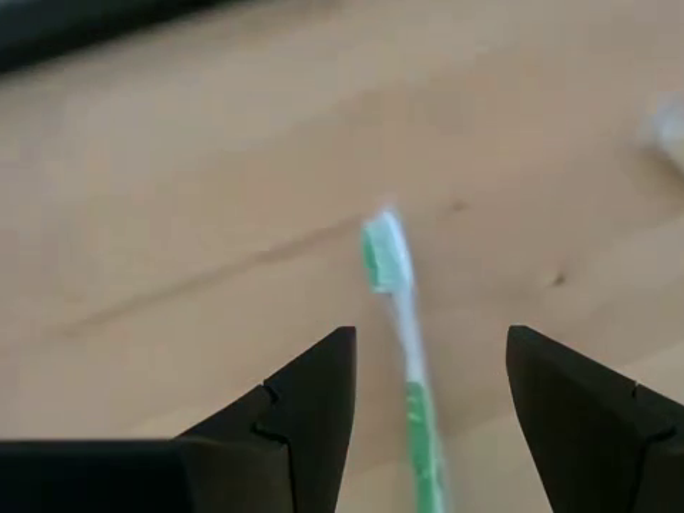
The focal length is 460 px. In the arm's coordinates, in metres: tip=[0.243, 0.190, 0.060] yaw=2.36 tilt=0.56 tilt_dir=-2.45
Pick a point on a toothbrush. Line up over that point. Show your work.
Toothbrush: pixel (388, 257)
Where the gripper would land: (404, 348)
Gap right in the picture ≈ -0.006 m
Gap up in the picture ≈ 0.035 m
Picture right, in the arm's axes = (cos(yaw), sin(yaw)) = (cos(2.36), sin(2.36)) = (-0.710, 0.704)
Picture up, in the arm's axes = (-sin(yaw), cos(yaw)) = (-0.704, -0.710)
Move = gap right × picture right + gap up × picture up = -0.006 × (-0.710, 0.704) + 0.035 × (-0.704, -0.710) = (-0.020, -0.029) m
Target = tip + move = (0.243, 0.190) + (-0.020, -0.029) = (0.223, 0.161) m
Distance to move = √((-0.020)² + (-0.029)²) = 0.035 m
Lined up to begin with (within 0.02 m)? 0.035 ≥ 0.02, so no
